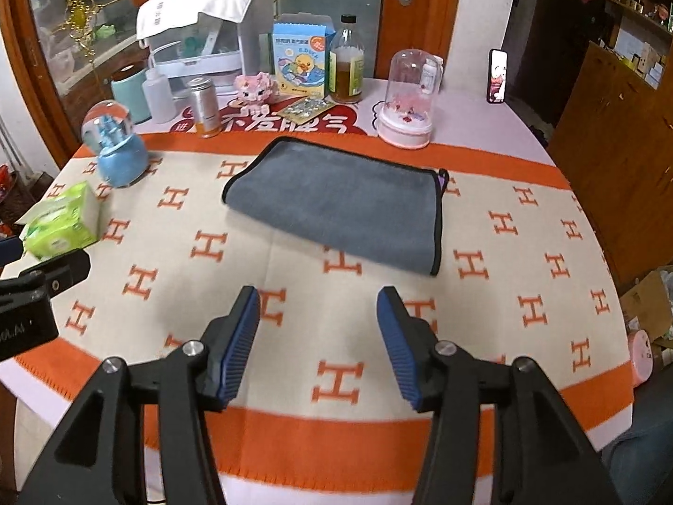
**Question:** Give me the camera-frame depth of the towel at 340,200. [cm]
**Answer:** 39.6 centimetres

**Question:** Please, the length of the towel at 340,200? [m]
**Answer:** 0.298 metres

